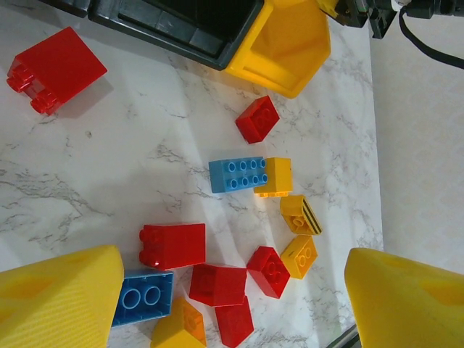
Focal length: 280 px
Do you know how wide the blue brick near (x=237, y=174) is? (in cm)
Around 3.1 cm, I'd say.

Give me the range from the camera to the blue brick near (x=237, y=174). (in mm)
Estimated at 281 mm.

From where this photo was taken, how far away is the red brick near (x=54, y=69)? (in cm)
That's 16.2 cm.

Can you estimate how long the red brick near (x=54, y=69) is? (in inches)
I'd say 1.9 in.

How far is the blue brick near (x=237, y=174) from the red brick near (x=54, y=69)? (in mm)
It comes to 172 mm.

